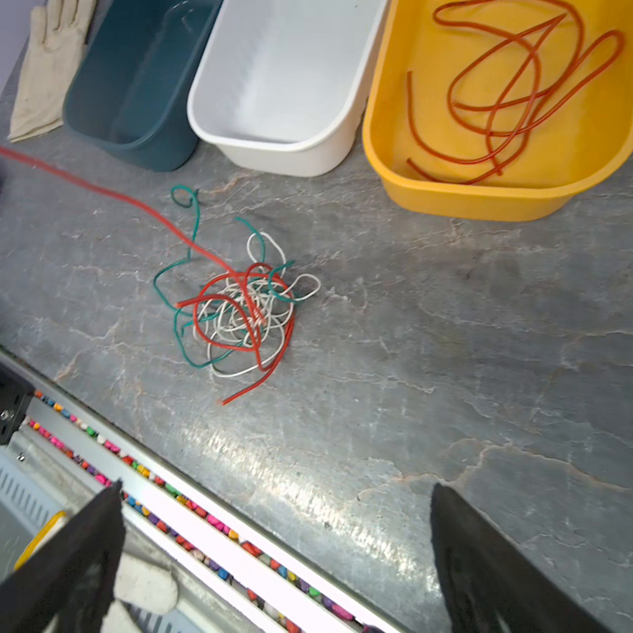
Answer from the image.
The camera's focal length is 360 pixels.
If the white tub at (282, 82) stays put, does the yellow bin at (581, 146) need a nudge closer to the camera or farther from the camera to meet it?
farther

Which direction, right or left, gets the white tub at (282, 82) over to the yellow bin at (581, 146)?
right

